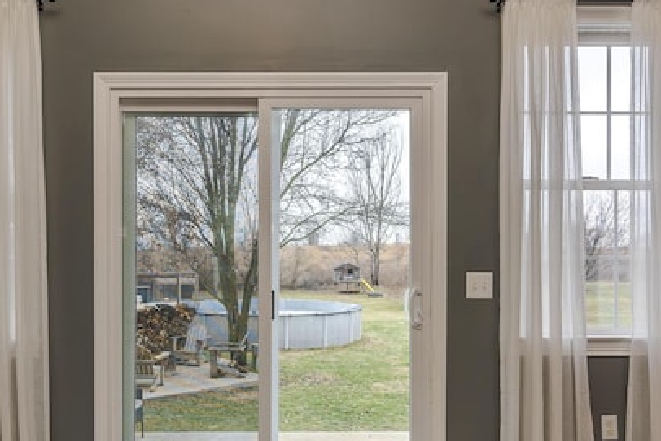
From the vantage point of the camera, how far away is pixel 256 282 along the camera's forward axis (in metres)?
2.86

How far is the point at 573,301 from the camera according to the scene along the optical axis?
280 cm

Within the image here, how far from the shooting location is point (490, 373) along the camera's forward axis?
9.36 feet

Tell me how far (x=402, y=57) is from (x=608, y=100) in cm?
104

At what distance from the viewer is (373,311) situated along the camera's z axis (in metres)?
2.89

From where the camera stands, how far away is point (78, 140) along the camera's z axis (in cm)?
273

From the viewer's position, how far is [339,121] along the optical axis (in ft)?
9.61

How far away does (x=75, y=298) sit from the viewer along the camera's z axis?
2.68m

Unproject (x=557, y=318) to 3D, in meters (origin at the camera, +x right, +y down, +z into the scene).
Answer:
(1.01, 0.44, 2.77)

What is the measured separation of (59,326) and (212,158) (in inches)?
42.6

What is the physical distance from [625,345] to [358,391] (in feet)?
4.21

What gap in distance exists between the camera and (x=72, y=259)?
8.83 ft

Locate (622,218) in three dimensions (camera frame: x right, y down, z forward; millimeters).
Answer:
(1402, 1, 3063)

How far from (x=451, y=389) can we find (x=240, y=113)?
65.4 inches

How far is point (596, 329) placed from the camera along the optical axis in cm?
302

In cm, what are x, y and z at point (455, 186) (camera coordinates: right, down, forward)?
(58, -15, 290)

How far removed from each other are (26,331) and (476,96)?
2.33 meters

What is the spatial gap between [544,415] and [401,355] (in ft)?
2.25
